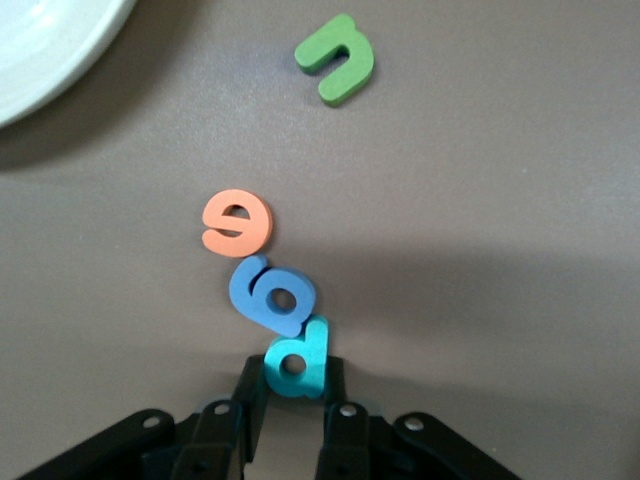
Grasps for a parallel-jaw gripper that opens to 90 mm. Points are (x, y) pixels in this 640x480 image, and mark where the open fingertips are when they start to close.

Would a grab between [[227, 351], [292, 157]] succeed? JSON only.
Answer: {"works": true}

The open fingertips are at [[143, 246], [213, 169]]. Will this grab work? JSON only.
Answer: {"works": false, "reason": "slips"}

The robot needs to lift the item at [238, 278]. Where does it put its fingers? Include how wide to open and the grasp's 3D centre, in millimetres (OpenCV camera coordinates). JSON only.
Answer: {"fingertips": [[216, 318], [334, 264]], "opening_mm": 52, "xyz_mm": [-19, 20, 152]}

